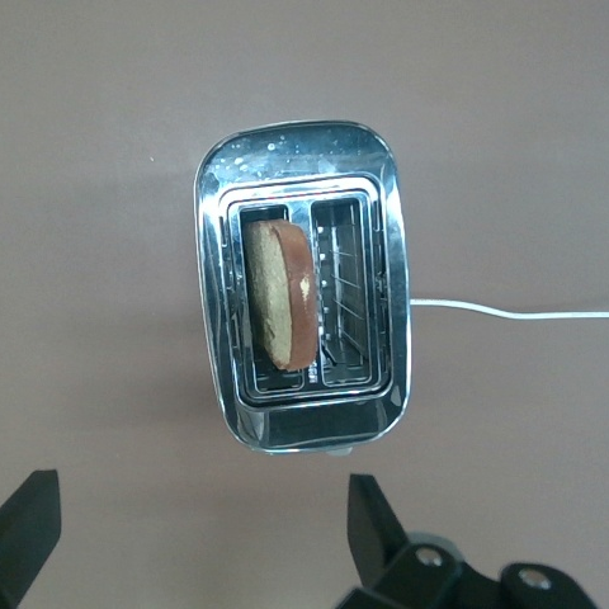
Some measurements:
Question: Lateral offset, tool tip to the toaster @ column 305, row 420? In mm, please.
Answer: Right 62 millimeters

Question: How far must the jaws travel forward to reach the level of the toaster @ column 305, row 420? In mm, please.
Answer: 210 millimeters

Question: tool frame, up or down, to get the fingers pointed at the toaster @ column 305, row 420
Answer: Down

